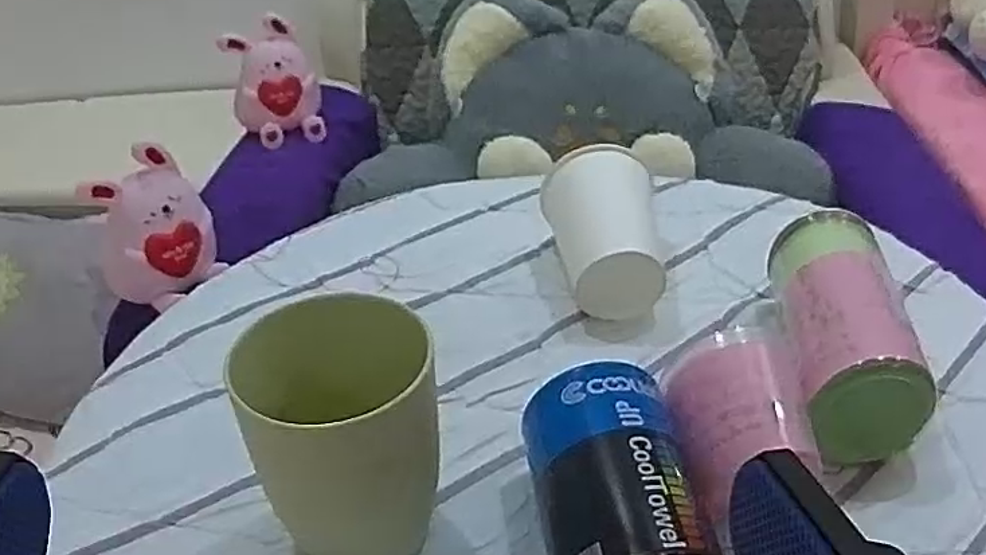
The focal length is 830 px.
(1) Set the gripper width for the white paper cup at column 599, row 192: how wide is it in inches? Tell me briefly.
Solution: 2.3 inches wide.
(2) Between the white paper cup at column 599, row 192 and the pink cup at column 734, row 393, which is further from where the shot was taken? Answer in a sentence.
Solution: The white paper cup is further away.
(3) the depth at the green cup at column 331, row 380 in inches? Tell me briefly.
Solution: About 13.4 inches.
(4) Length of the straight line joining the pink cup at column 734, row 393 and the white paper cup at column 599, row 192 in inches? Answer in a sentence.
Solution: It comes to 6.8 inches.
